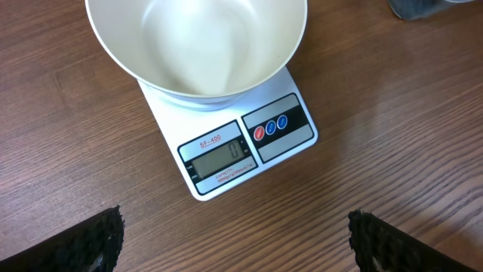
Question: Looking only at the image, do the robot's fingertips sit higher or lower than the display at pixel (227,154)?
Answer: Lower.

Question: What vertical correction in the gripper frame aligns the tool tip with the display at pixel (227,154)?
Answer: 0.057 m down.

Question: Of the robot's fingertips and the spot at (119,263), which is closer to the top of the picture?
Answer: The robot's fingertips.

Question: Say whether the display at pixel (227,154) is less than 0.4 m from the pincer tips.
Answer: Yep.

